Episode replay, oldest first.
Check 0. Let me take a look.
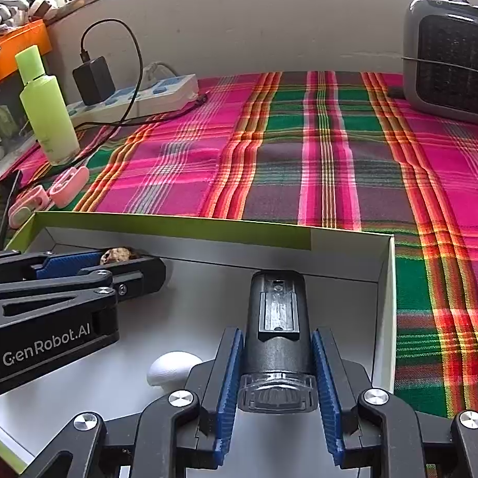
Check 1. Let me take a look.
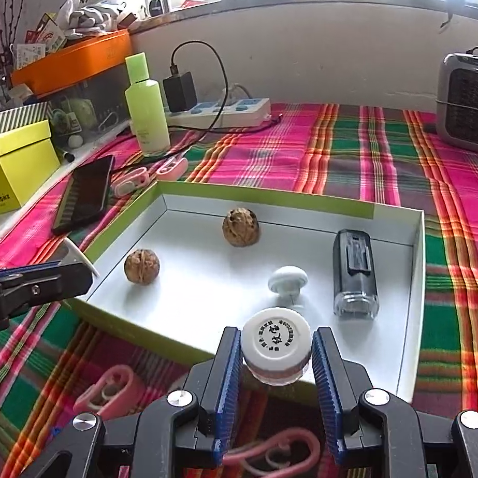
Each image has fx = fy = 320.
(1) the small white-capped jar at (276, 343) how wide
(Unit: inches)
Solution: That'd be about 1.0 in.
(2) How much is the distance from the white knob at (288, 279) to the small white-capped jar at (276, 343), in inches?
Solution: Roughly 3.6 in in a straight line.
